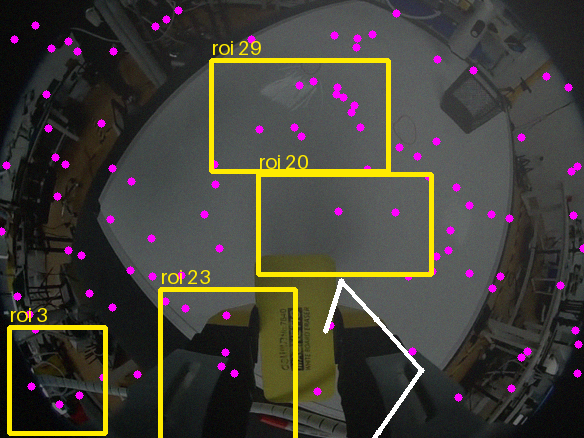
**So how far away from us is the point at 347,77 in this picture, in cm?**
21.5 centimeters

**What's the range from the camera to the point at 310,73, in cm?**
21.5 centimeters

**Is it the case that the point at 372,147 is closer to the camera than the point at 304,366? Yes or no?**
no

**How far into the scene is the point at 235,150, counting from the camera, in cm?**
20.0 centimeters

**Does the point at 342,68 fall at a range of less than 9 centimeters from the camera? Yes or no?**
no

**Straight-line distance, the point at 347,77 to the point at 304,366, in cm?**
31.9 centimeters

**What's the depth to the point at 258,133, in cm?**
20.2 centimeters

